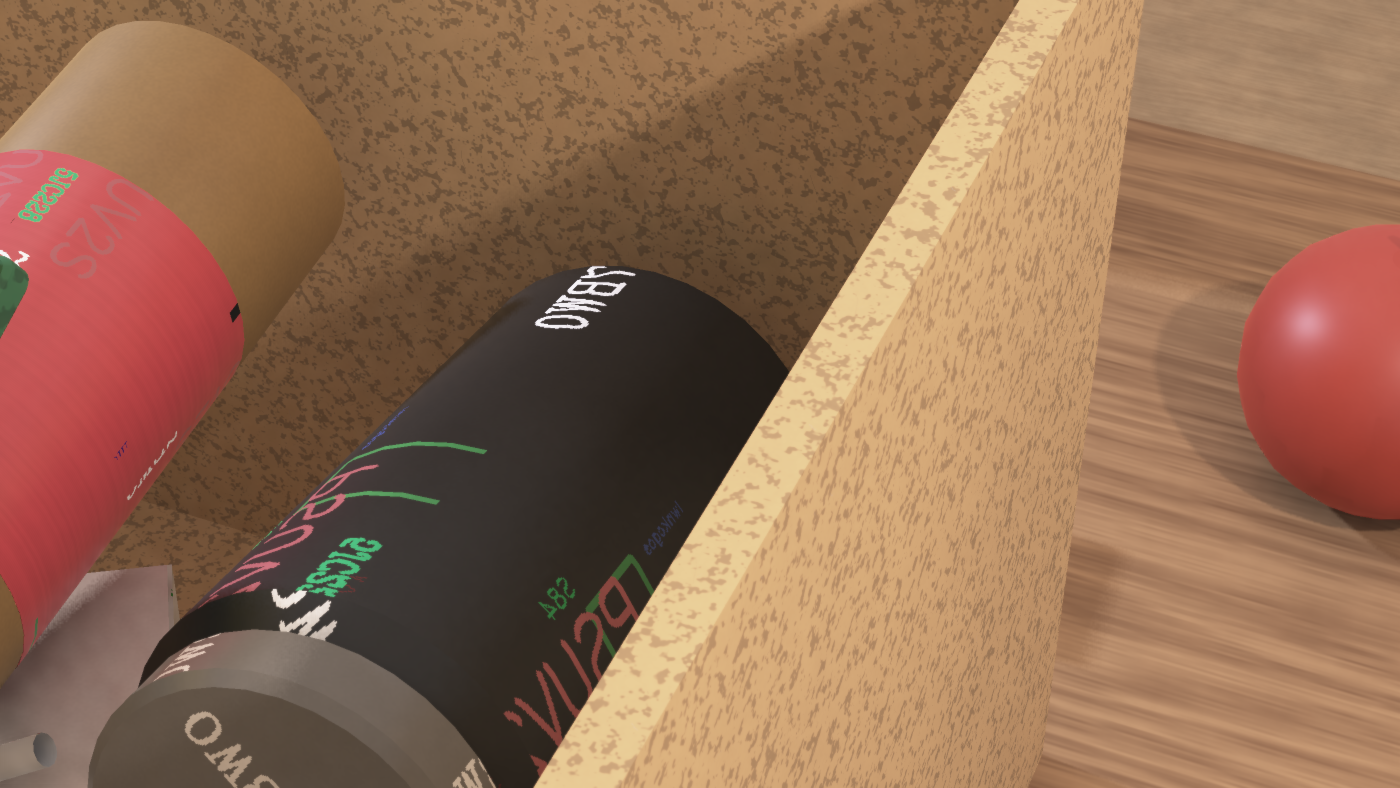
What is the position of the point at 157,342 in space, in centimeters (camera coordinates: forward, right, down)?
(48.0, -9.4, -0.9)

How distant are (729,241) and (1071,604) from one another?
15.1cm

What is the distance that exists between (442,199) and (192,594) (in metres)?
0.129

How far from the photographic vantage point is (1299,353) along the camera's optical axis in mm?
635

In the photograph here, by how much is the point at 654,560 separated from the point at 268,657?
0.251 feet

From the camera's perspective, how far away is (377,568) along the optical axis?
418mm

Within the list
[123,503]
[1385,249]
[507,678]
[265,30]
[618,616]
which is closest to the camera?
[507,678]

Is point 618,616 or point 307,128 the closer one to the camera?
point 618,616

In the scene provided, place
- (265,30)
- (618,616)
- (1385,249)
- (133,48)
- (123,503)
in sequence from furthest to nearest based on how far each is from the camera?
(1385,249) → (265,30) → (133,48) → (123,503) → (618,616)

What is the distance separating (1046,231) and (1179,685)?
19.9 centimetres

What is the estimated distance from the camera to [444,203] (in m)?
0.566

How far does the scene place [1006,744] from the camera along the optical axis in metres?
0.555

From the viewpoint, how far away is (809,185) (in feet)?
1.726

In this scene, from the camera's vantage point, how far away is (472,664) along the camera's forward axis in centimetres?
41.0

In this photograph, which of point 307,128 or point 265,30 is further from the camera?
point 265,30

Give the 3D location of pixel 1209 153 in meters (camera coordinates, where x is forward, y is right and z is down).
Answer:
(0.785, 0.144, -0.068)

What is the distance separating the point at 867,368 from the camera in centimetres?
36.2

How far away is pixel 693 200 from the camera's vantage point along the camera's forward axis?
1.770ft

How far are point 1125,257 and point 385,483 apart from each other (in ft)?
1.148

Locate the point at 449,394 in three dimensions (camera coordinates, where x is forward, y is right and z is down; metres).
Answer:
(0.472, -0.043, 0.000)

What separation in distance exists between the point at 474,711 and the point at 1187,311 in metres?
0.366

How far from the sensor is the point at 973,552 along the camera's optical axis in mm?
467

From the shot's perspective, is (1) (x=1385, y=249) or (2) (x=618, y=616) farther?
(1) (x=1385, y=249)
